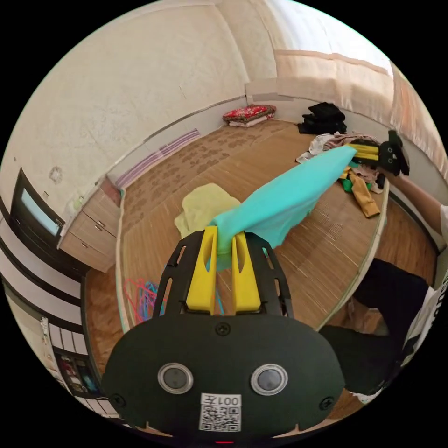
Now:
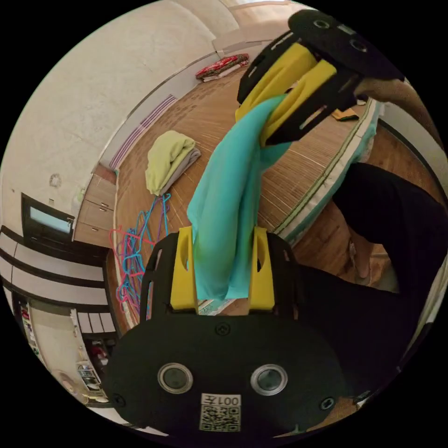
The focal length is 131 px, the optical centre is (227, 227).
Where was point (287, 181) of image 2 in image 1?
[335, 278]
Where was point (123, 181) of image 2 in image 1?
[131, 208]
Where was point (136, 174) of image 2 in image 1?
[154, 210]
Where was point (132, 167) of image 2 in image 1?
[146, 198]
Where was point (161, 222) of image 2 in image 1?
hidden
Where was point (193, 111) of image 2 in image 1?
[227, 161]
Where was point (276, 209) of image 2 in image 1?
[328, 301]
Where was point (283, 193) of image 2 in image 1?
[333, 288]
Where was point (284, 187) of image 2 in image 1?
[334, 283]
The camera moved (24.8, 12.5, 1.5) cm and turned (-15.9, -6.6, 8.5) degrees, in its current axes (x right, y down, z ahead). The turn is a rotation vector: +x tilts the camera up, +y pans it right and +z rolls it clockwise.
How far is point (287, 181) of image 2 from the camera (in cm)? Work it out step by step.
Same point in image 1: (335, 278)
Lens distortion: too large to triangulate
Estimated depth ≈ 27.3 cm
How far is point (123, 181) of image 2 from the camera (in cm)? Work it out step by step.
Same point in image 1: (131, 208)
Lens distortion: too large to triangulate
Estimated depth ≈ 102.0 cm
